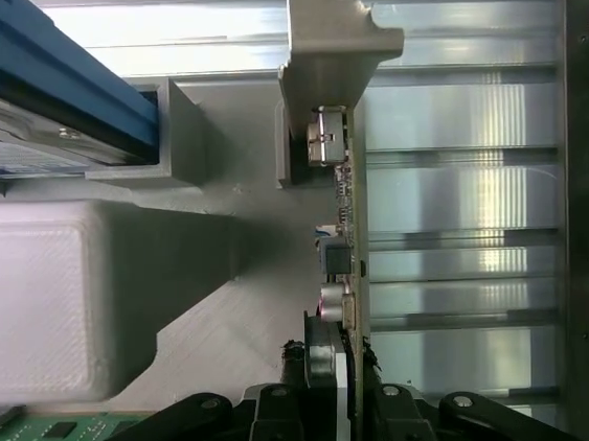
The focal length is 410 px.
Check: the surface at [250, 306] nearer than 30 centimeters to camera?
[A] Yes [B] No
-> A
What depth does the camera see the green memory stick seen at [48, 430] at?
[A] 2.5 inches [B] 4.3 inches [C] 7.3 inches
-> C
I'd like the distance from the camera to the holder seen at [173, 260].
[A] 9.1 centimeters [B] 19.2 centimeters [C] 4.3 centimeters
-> A
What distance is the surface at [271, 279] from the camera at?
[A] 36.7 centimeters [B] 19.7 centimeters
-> B
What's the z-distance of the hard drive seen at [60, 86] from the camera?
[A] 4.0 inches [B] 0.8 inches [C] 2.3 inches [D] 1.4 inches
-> A
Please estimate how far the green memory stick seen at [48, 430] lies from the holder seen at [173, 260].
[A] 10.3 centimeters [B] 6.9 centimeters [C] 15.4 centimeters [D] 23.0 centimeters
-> C
